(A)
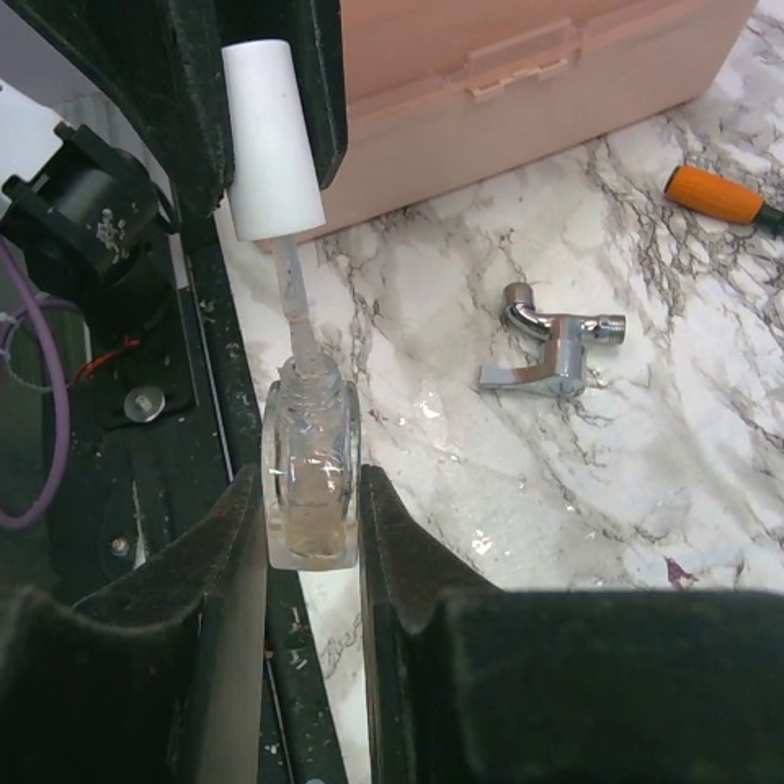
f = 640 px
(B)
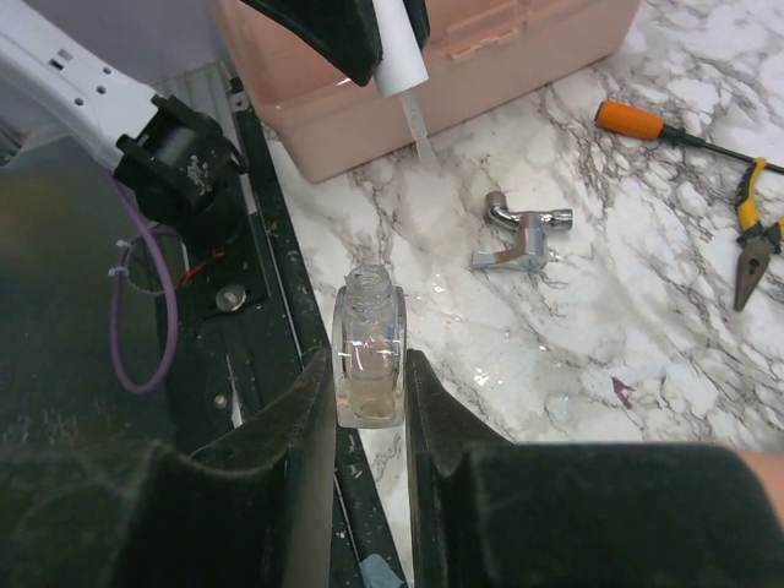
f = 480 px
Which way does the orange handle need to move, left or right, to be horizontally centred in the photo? Left
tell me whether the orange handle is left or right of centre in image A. Right
